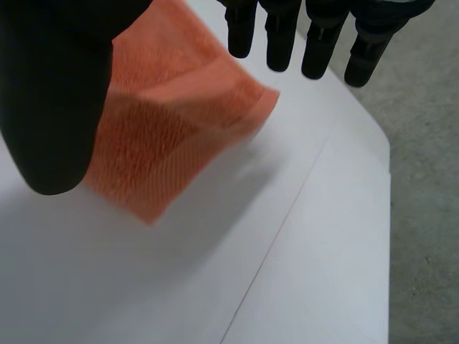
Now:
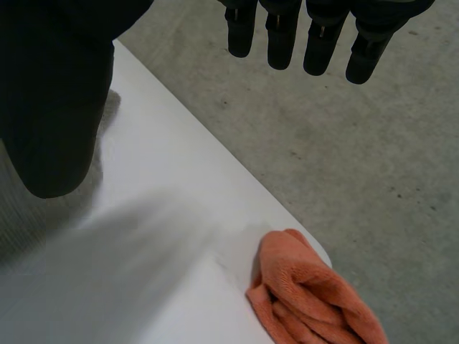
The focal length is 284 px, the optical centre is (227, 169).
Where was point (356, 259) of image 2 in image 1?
[425, 147]
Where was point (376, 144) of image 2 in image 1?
out of view
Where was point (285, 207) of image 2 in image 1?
[341, 80]
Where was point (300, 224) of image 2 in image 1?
[359, 102]
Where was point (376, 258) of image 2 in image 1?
[453, 146]
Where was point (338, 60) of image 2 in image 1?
out of view
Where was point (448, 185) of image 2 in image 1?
out of view
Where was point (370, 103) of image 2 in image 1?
out of view
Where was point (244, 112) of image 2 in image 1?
out of view
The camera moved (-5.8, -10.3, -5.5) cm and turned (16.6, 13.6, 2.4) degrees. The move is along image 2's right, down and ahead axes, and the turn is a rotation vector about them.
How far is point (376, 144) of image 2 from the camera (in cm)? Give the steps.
In image 1: out of view, so can't triangulate
Depth by eye ≈ 61.7 cm
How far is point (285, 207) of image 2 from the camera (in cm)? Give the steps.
In image 1: (341, 80)
Lens distortion: small
With the camera's turn undone = (341, 80) rotated by (-16.6, -13.6, -2.4) degrees = (263, 165)
Disparity in y = 165 - 207 = -42 px
Pixels from centre = 165 - 169 = -4 px
Depth = (focal length · move down - pixels from centre · move ahead) / disparity = (284 · (-10.3) - (-4) · (-5.5)) / (-42) = (-2925.2 - 22) / (-42) = -2947.2 / (-42) = 70.2 cm
